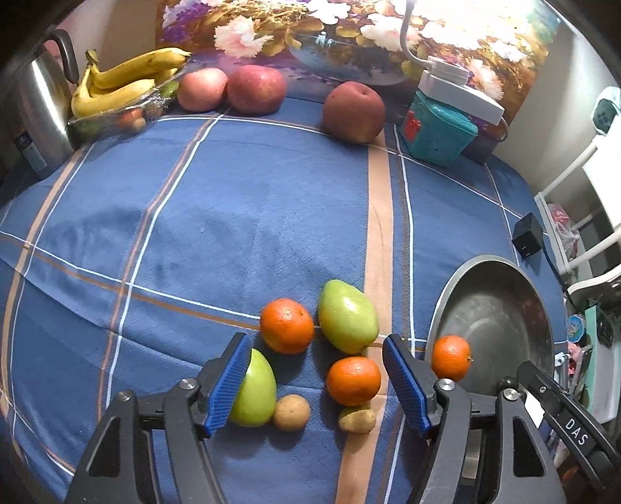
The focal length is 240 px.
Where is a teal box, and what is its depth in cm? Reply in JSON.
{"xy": [436, 132], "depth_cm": 22.5}
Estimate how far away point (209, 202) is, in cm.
19.2
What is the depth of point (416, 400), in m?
0.072
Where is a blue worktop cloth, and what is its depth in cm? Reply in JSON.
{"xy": [227, 214], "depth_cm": 19.1}
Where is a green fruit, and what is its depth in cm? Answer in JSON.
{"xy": [348, 317], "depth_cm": 14.7}
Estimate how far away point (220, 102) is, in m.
0.239
